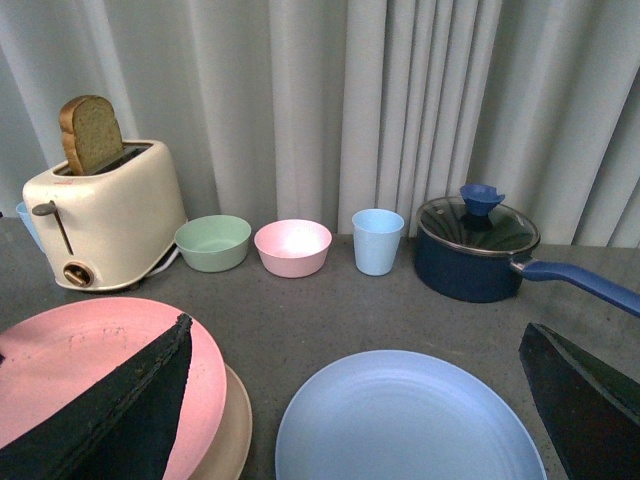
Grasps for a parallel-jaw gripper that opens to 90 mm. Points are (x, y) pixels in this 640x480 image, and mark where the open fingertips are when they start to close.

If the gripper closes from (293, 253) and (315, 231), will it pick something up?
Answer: No

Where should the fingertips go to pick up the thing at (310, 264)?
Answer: [[303, 253], [337, 252]]

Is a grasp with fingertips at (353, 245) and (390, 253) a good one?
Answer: No

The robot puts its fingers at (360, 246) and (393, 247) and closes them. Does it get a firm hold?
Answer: No

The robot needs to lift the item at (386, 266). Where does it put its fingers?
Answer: [[348, 246], [405, 248]]

